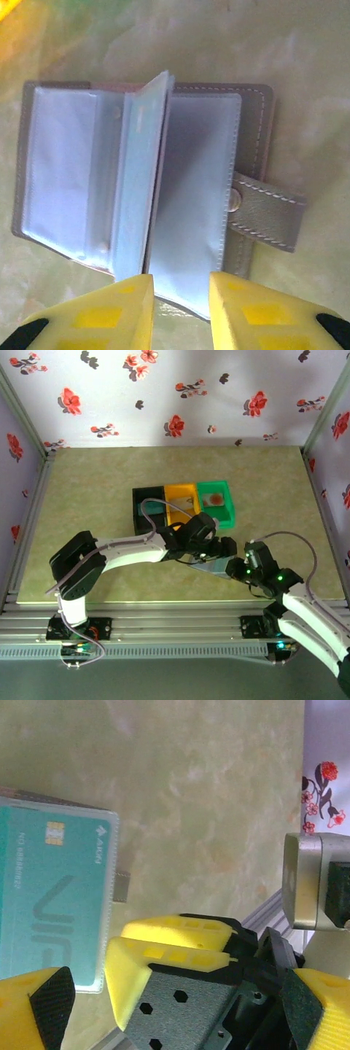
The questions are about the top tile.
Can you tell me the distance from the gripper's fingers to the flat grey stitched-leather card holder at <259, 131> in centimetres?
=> Estimated at 6.7 centimetres.
